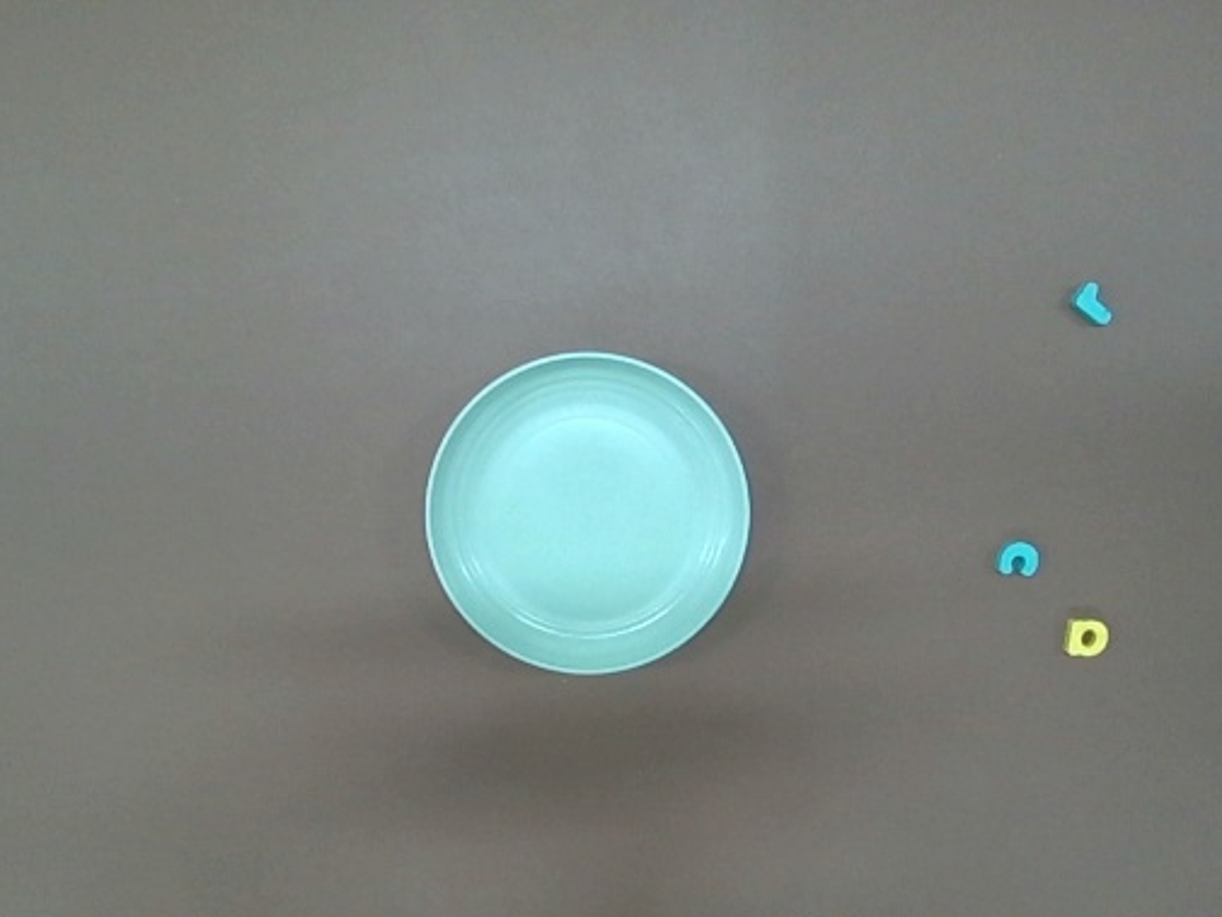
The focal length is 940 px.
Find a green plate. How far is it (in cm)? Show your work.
Pixel: (586, 485)
Endpoints: (427, 514), (748, 514)
Size in the image = 748 − 427 = 321 px
True size ≈ 19.5 cm
Distance = focal length × true size ÷ size in the image = 940 × 19.5 ÷ 321 = 57.1 cm
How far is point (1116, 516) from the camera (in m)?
0.595
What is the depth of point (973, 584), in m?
0.604
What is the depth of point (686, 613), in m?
0.588
